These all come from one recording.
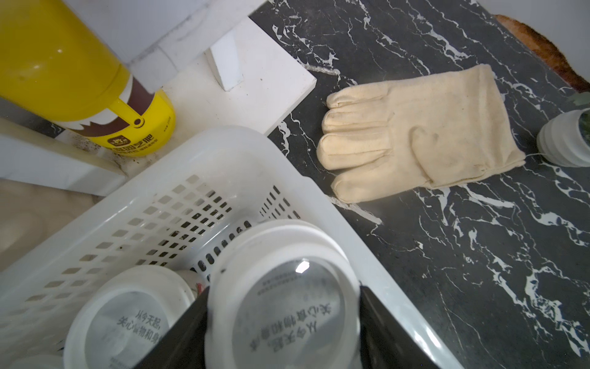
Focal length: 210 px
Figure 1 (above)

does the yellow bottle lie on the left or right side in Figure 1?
left

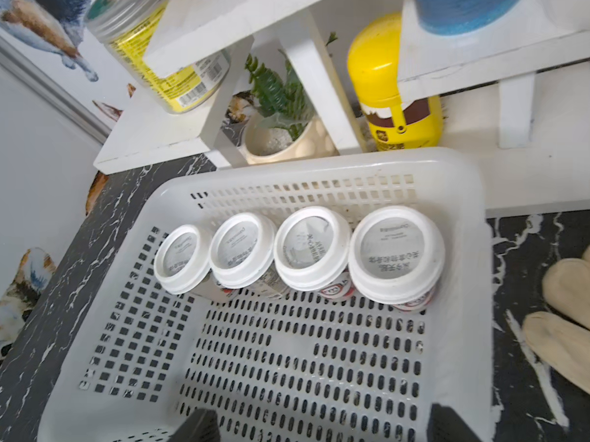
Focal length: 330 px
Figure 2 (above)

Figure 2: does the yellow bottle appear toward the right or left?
right

